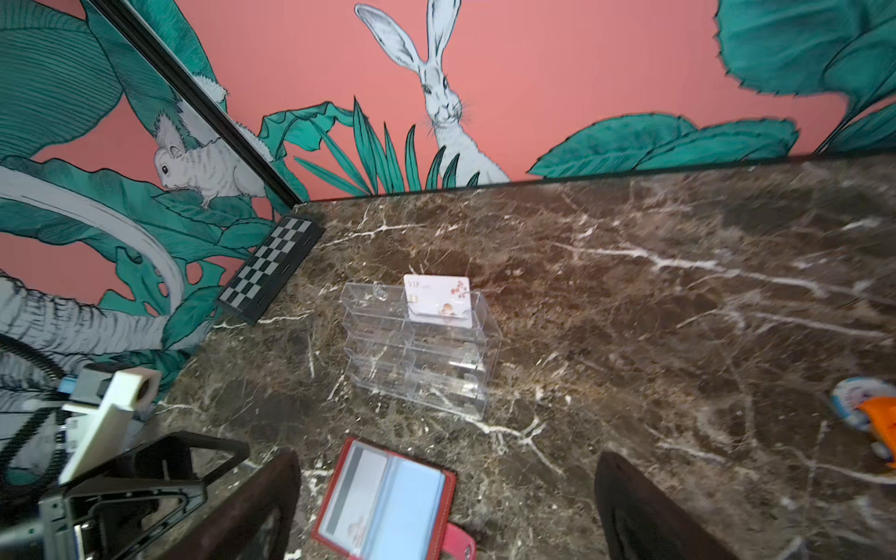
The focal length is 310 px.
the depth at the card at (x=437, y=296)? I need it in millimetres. 362 millimetres
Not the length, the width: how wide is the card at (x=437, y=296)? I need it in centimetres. 5.5 centimetres
